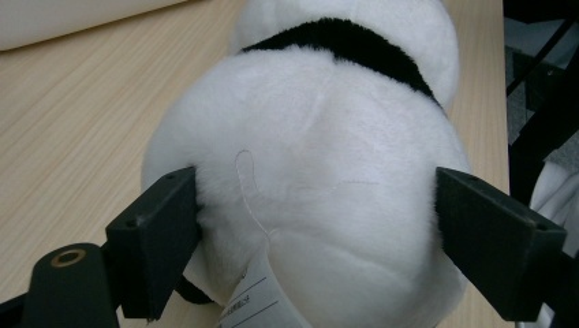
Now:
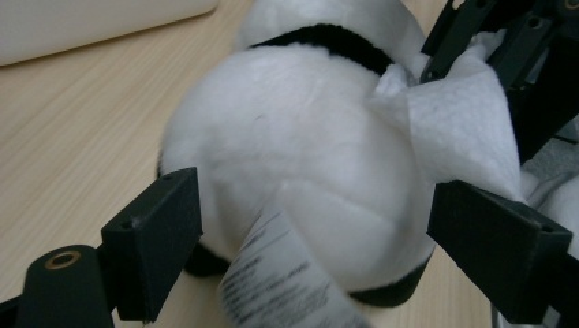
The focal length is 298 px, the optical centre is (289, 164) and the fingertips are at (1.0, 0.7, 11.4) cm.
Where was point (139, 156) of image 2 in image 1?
[141, 145]
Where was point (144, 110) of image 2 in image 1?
[147, 95]
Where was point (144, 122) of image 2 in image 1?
[146, 108]
